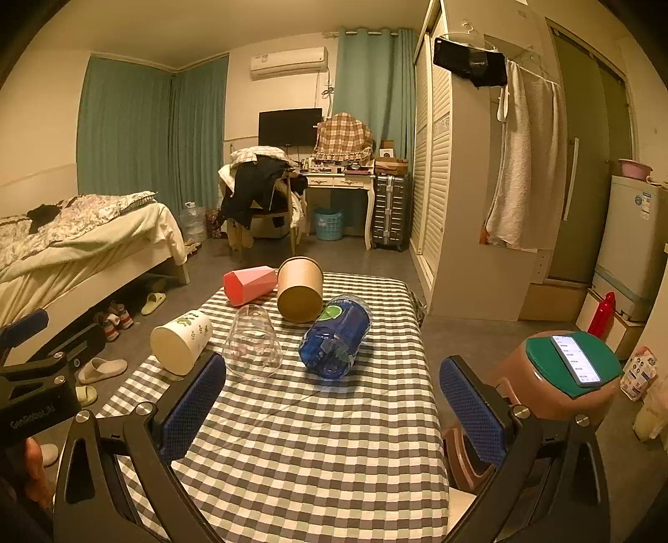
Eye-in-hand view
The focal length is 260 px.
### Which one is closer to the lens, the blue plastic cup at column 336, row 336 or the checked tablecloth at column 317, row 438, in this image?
the checked tablecloth

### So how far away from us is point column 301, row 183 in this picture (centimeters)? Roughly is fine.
197 cm

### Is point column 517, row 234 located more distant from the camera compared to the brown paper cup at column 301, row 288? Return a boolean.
true

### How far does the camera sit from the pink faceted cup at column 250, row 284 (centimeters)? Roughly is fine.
44 cm

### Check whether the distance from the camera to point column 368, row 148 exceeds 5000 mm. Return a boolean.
false

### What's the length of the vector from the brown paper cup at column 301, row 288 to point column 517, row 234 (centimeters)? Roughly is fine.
118 cm

